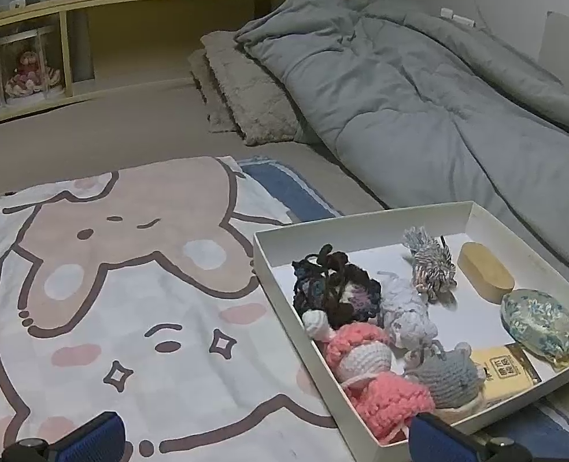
Camera-to-spot at pixel [10, 190] range? Roughly is fine. Answer: Around 63 cm.
Now find how far the spot at pixel [7, 142] is from the spot at pixel [348, 52]. Roughly is fine. Answer: It comes to 77 cm.
Tell me if the spot at pixel [74, 392] is farther away than the spot at pixel [352, 240]. Answer yes or no. Answer: No.
The spot at pixel [348, 52] is how far from the camera? Roughly is fine. Answer: Depth: 85 cm.
Checking: how far is the spot at pixel [478, 394] from the spot at pixel [9, 18]? Roughly is fine. Answer: I'd say 122 cm.
From the spot at pixel [352, 240], how far is the spot at pixel [74, 392]? Roughly is fine. Answer: 34 cm or so.
Which of these is closer to the viewer: the spot at pixel [478, 394] or the spot at pixel [9, 18]? Answer: the spot at pixel [478, 394]
